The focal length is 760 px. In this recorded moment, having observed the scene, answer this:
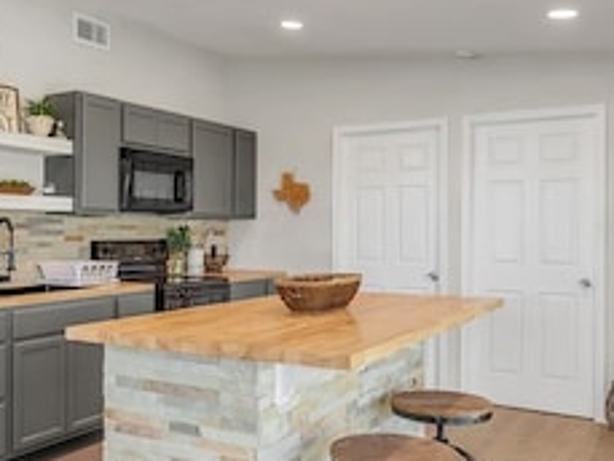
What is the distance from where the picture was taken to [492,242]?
18.7 feet

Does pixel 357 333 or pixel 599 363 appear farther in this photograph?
pixel 599 363

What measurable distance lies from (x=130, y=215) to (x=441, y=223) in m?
2.31

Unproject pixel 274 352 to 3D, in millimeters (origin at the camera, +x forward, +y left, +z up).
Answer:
(2069, 98, -334)

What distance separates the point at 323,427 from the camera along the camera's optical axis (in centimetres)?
270

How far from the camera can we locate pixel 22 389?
3.69 m

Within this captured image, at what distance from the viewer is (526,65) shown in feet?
18.4

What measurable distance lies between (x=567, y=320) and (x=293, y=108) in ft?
8.72

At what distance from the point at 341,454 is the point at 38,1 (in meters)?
3.49

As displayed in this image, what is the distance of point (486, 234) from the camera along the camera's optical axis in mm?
5703

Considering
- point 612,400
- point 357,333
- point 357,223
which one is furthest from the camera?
point 357,223

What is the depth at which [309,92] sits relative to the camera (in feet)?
20.7

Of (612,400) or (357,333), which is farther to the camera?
(612,400)

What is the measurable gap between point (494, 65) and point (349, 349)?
4125 mm

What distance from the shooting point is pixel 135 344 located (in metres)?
2.27

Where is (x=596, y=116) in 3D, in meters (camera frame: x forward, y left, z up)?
(5.42, -1.92, 0.77)

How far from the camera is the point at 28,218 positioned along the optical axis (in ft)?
14.8

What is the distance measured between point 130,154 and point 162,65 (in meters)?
1.00

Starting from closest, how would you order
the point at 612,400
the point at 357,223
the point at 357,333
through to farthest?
the point at 357,333 → the point at 612,400 → the point at 357,223

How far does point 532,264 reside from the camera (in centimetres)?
559

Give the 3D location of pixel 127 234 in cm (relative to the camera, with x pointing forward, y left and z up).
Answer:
(538, 133, -3)

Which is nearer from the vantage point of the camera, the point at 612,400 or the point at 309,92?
the point at 612,400

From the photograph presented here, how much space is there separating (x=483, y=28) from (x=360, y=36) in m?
0.81
